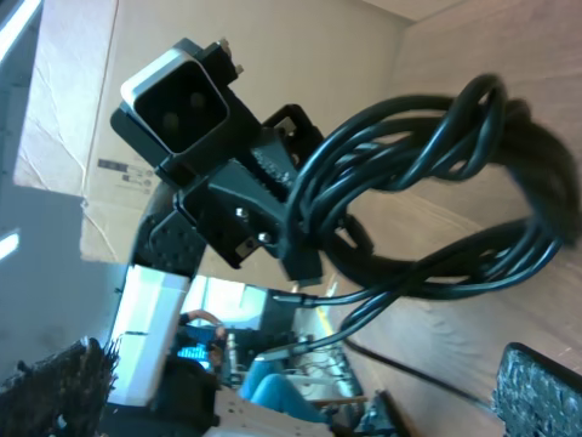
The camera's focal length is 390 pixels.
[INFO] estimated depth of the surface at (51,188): 0.946 m
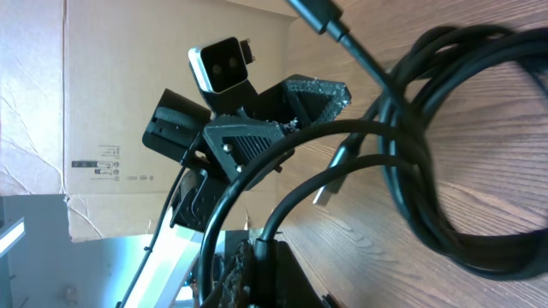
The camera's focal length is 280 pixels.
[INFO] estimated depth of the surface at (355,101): 0.602 m
